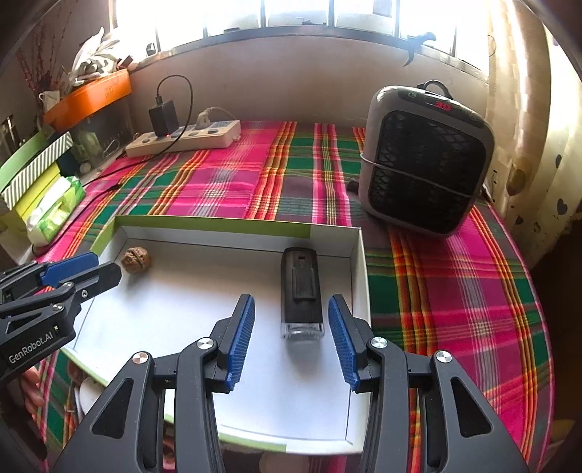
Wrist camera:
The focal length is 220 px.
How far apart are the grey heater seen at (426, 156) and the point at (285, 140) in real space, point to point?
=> Around 256mm
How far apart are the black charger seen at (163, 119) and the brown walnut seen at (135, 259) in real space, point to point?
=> Around 315mm
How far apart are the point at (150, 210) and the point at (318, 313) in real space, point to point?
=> Around 232mm
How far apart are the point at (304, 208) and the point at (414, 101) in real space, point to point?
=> Around 149mm
